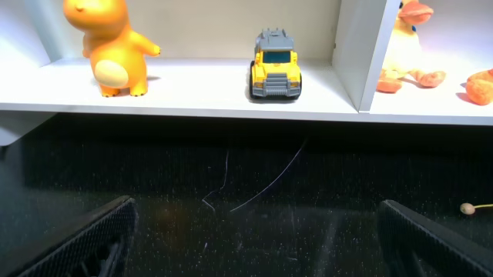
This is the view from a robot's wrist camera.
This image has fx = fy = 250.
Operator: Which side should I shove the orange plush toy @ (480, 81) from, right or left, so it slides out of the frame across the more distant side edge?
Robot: Right.
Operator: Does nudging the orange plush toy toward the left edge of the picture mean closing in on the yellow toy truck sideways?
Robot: Yes.
